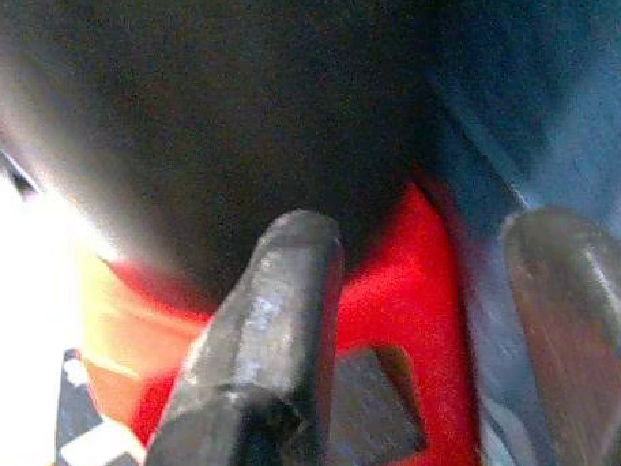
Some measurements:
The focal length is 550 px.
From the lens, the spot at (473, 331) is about 40.2 cm away.
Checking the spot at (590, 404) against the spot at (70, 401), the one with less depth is the spot at (590, 404).
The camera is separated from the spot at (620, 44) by 19.0 cm.
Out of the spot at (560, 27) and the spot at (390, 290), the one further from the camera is the spot at (390, 290).
